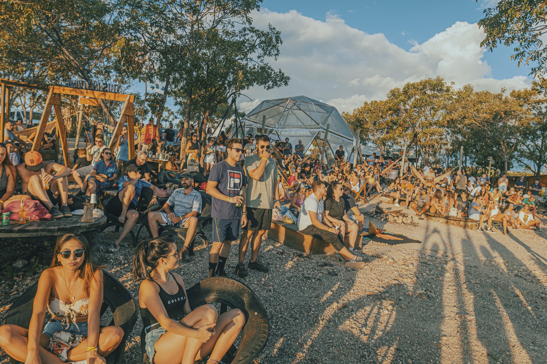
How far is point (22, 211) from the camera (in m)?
3.53
